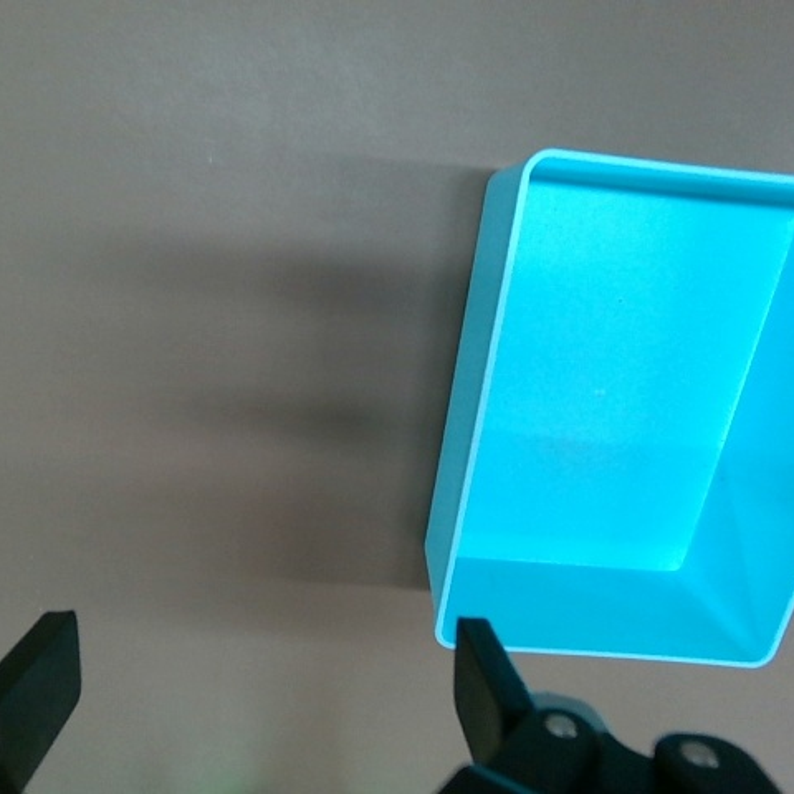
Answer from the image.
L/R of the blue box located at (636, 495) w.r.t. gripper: right
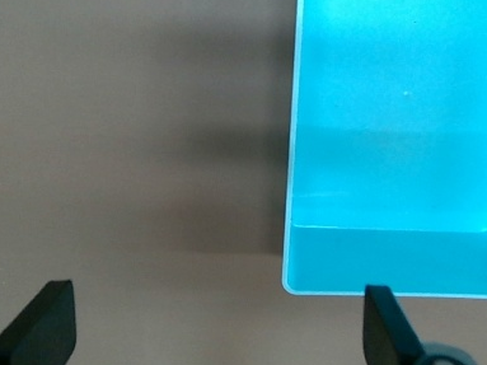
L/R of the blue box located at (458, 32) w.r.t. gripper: right
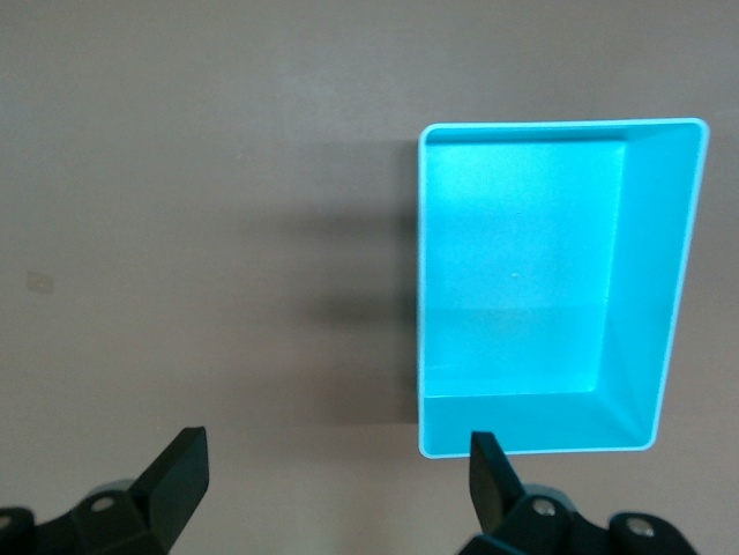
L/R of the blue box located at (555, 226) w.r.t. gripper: right
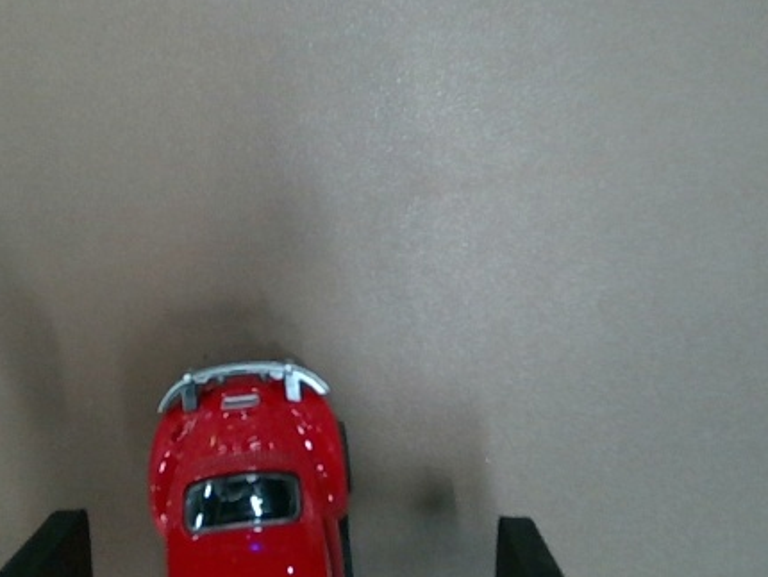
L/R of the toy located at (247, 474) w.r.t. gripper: left
